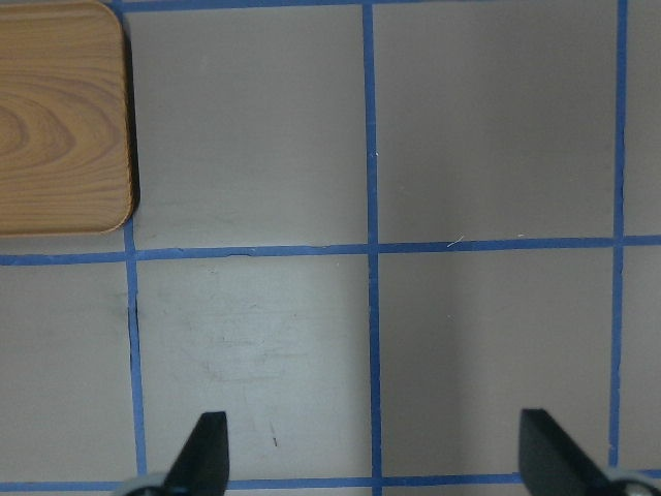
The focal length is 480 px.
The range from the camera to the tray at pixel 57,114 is 47 centimeters.
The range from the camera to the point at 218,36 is 46 centimeters.
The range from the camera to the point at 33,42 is 46 centimeters.
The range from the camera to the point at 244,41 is 46 centimeters.
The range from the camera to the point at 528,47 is 46 centimeters.
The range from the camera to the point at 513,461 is 49 centimeters.
